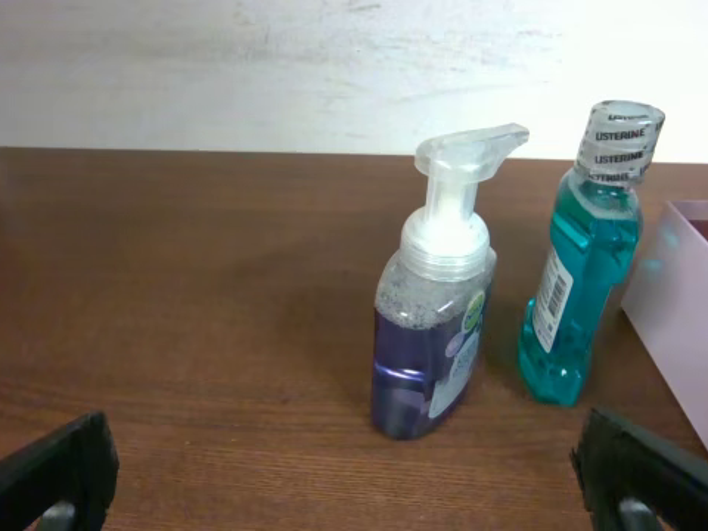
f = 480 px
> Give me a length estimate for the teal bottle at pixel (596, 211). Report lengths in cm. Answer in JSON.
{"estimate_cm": 17.2}
